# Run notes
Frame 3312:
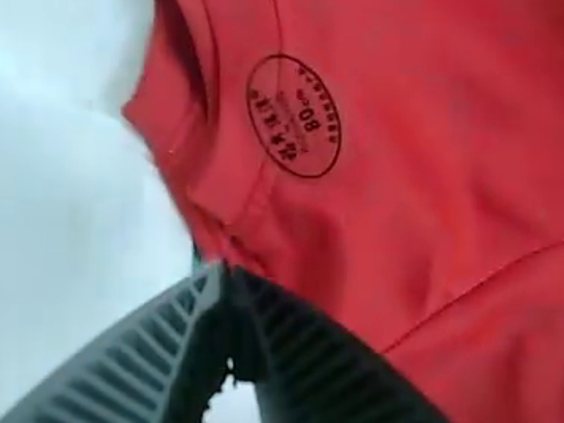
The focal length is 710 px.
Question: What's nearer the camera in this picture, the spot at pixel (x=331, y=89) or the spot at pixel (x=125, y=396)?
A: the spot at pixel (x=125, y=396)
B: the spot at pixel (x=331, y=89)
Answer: A

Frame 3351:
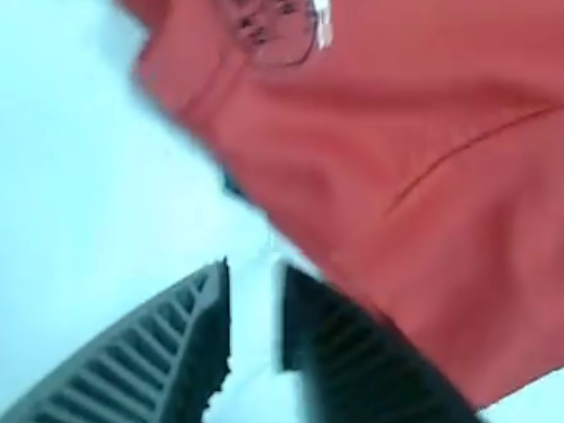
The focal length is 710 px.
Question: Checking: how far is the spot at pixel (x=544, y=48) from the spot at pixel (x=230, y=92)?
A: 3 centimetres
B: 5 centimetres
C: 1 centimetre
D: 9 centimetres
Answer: D

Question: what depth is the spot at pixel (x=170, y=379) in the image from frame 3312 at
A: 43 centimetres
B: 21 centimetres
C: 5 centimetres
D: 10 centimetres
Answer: D

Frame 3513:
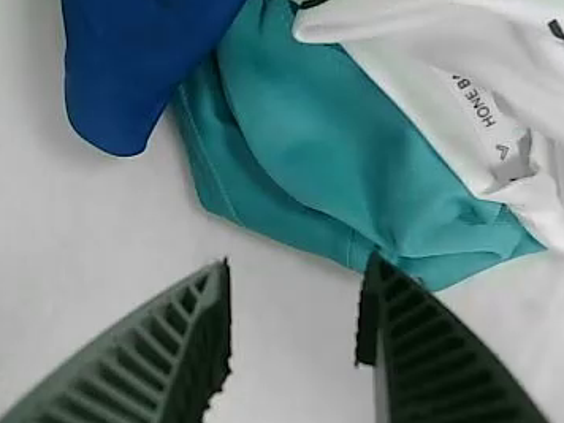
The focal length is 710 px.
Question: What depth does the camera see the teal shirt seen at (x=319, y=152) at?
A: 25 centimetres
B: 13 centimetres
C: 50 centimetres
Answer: A

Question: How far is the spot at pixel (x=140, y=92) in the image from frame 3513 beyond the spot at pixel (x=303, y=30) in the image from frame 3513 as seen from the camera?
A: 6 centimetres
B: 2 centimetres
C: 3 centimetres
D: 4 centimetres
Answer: A

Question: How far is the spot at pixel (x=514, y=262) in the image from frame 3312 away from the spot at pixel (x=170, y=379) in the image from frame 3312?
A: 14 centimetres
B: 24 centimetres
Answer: A

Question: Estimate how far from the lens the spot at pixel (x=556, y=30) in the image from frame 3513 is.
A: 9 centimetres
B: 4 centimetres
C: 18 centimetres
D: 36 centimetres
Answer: C

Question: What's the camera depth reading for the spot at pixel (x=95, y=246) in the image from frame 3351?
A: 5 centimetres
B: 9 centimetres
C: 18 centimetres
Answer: C

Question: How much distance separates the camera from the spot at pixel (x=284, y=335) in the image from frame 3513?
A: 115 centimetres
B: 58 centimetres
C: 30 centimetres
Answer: C

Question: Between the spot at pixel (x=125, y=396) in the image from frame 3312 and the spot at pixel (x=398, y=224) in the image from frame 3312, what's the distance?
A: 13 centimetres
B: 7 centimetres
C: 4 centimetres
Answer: A

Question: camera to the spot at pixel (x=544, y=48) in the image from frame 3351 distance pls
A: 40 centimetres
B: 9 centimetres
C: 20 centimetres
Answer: C

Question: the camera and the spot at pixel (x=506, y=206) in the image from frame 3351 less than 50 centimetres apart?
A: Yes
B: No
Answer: A

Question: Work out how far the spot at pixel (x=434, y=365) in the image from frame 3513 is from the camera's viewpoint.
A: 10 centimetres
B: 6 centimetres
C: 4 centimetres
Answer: A

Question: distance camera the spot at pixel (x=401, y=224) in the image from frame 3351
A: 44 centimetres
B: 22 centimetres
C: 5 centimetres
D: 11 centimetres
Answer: B

